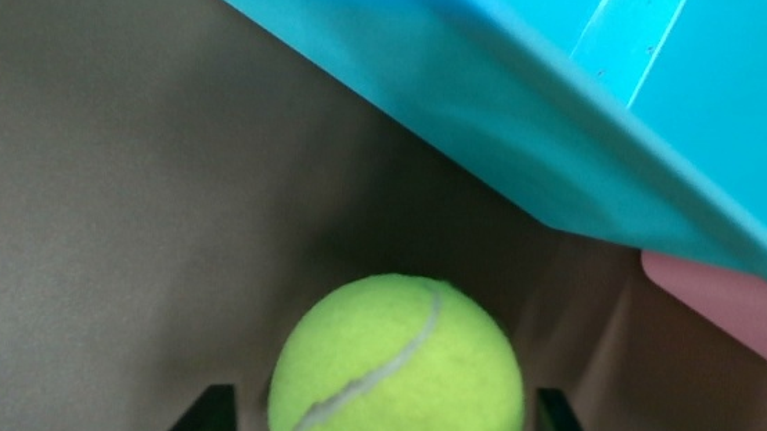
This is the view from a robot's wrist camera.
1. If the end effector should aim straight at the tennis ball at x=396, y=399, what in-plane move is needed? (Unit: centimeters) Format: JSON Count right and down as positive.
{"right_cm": 0.4, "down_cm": -2.2}
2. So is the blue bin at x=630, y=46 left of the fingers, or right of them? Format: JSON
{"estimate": "right"}
